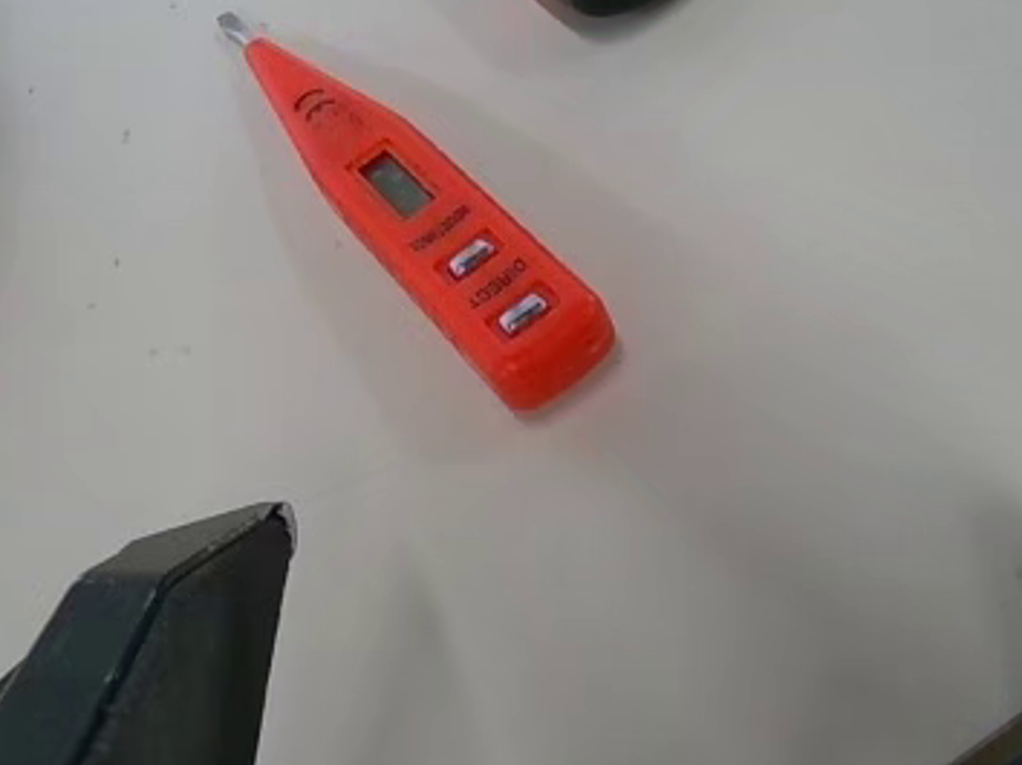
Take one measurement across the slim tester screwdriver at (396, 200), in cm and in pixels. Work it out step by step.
Real size ≈ 1.7 cm
Opposite edges: (358, 235), (446, 156)
Apparent size = sqrt((446 - 358)^2 + (235 - 156)^2) = 118 px
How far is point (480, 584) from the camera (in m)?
0.136
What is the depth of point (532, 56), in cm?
17.8
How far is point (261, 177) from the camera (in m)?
0.181
